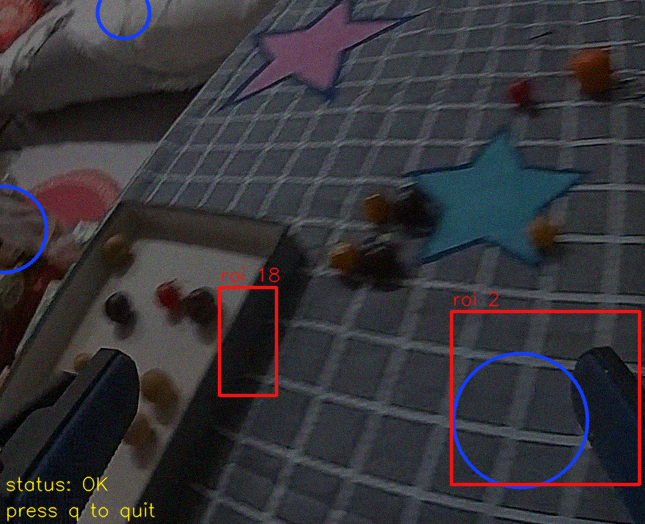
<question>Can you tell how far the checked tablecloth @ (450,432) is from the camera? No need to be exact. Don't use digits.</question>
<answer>Two hundred sixty-eight millimetres</answer>
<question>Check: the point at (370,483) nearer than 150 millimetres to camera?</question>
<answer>No</answer>
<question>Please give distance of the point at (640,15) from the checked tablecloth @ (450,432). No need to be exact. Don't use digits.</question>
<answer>Four hundred seventeen millimetres</answer>
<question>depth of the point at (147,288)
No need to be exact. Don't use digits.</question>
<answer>Four hundred thirty-five millimetres</answer>
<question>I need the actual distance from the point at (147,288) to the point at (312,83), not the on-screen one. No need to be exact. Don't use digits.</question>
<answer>Two hundred seventy millimetres</answer>
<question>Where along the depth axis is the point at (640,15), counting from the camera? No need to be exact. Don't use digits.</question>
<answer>Three hundred eighty-six millimetres</answer>
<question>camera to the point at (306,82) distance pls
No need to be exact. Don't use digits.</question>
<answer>Five hundred thirty-two millimetres</answer>
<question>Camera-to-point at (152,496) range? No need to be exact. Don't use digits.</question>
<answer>Two hundred eighty-eight millimetres</answer>
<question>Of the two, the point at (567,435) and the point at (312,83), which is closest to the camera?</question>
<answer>The point at (567,435)</answer>
